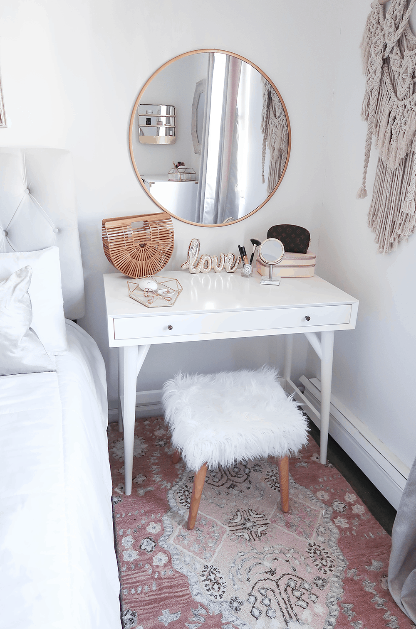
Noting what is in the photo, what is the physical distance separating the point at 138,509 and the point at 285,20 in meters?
2.07

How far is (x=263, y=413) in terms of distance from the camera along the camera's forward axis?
1554mm

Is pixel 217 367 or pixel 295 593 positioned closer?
pixel 295 593

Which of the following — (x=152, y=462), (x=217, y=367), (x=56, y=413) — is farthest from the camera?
(x=217, y=367)

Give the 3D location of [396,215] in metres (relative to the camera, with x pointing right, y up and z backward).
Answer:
(0.69, 0.36, -1.63)

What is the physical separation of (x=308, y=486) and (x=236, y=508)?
32cm

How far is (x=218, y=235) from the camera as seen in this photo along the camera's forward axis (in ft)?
6.82

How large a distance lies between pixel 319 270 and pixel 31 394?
5.02ft

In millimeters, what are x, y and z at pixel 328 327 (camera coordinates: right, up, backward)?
(466, -51, -1734)

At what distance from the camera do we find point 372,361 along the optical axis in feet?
6.18

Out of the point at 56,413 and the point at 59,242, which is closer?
the point at 56,413

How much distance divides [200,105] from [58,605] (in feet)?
5.82

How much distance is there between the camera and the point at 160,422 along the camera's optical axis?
2.23m

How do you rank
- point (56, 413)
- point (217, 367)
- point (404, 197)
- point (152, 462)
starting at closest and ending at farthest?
point (56, 413) → point (404, 197) → point (152, 462) → point (217, 367)

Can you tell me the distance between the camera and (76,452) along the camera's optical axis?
1061 millimetres

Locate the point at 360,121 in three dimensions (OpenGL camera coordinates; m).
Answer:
(0.63, 0.79, -1.83)

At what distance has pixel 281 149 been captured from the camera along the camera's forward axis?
6.66 feet

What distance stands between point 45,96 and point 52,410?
123 centimetres

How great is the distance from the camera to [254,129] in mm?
1960

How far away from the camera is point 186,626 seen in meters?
1.26

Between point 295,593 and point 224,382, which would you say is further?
point 224,382

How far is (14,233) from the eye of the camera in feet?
5.57

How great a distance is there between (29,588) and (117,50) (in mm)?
1794
